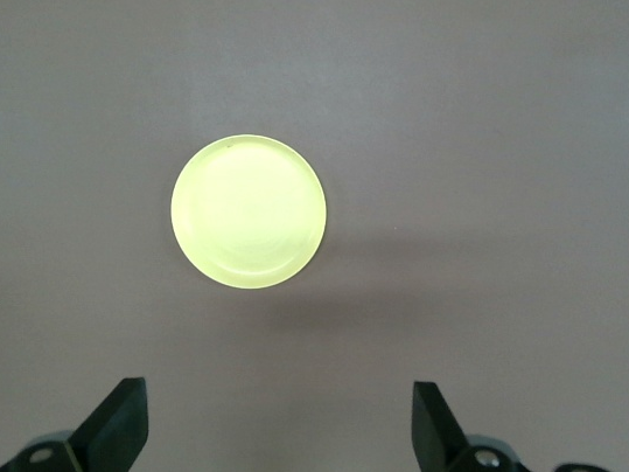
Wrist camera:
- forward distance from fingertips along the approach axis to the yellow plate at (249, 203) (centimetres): 39.7
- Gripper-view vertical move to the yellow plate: up
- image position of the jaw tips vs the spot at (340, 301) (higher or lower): lower
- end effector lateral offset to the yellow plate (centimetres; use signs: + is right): -6.4
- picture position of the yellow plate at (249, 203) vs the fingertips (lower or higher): higher
